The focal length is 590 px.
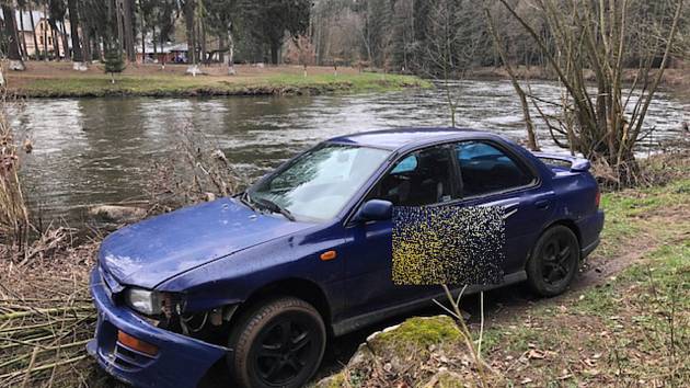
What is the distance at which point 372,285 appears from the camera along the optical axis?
4.20 meters

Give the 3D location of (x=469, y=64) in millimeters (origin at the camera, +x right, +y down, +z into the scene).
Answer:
(2732, -2852, 12922)

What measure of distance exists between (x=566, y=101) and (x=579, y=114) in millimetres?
401

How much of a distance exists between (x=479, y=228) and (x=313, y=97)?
3650cm

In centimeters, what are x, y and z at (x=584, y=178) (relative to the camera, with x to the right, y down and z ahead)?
(226, -15, 555)

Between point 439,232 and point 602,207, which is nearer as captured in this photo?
point 439,232

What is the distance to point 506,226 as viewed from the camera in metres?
4.80

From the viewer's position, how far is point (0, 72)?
7836mm

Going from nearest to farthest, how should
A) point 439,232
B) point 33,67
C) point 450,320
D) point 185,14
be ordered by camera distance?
point 450,320, point 439,232, point 33,67, point 185,14

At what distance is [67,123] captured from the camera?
74.6 feet

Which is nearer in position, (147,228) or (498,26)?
(147,228)

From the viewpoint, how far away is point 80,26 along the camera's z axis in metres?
55.8

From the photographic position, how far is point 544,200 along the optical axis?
5105 mm

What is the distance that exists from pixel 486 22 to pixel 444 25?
1644 mm

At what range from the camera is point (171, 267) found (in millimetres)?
3539

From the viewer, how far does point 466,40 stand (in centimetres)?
1288

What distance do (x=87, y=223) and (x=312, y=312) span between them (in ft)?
22.5

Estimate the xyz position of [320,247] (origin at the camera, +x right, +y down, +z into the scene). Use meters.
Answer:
(-0.16, 0.35, 3.90)

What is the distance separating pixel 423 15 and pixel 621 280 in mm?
46454

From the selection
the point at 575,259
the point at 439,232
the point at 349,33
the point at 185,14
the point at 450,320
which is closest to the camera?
the point at 450,320

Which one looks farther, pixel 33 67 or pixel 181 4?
pixel 181 4

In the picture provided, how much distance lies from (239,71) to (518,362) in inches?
1961

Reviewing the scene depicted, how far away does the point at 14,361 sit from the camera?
3988mm
